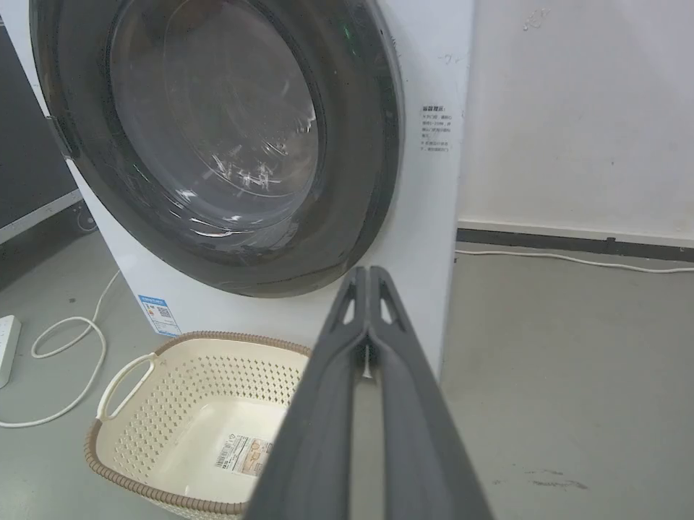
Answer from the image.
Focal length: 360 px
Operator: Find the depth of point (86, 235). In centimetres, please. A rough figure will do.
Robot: 127 centimetres
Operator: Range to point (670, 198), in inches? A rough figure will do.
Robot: 30 inches
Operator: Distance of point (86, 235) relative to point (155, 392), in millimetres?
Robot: 964 millimetres
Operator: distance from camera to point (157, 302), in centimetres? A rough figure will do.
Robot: 71 centimetres
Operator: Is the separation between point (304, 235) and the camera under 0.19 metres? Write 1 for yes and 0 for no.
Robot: 0
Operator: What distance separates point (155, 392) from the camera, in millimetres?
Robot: 572 millimetres
